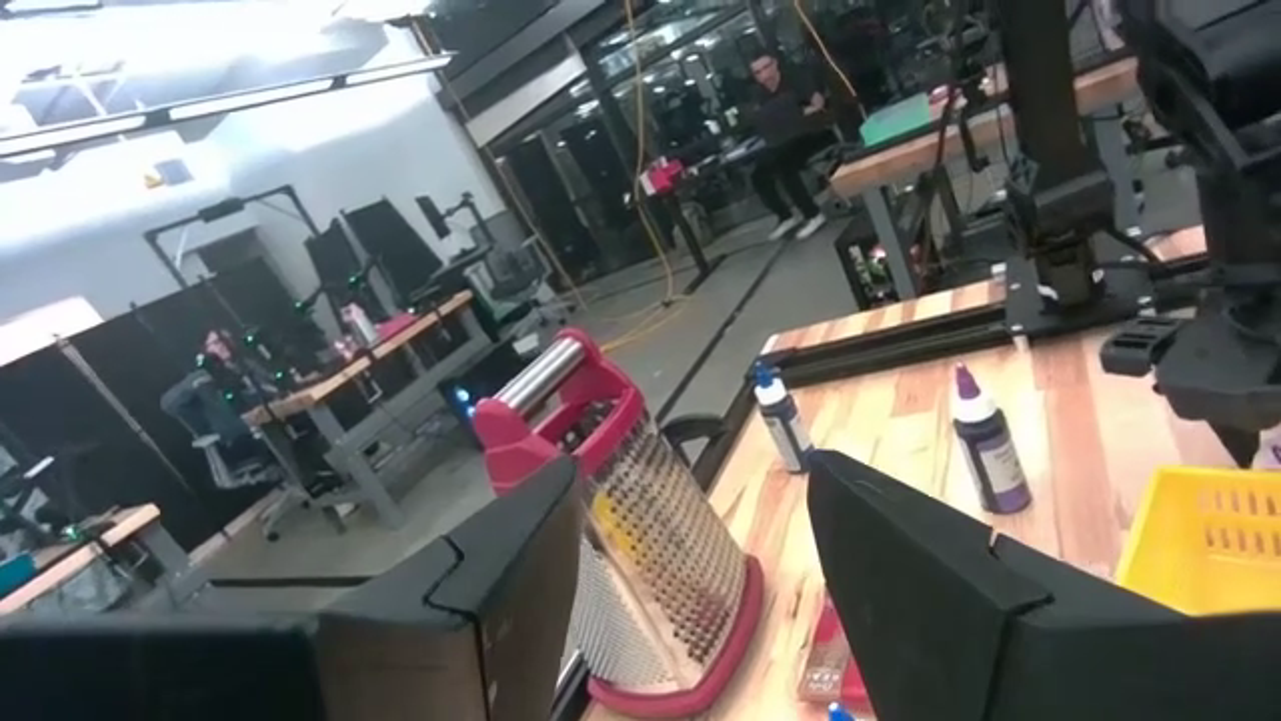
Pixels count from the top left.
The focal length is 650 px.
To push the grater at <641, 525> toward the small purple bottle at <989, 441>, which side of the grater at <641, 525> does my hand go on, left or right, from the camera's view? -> left
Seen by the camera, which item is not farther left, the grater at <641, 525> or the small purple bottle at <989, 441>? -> the small purple bottle
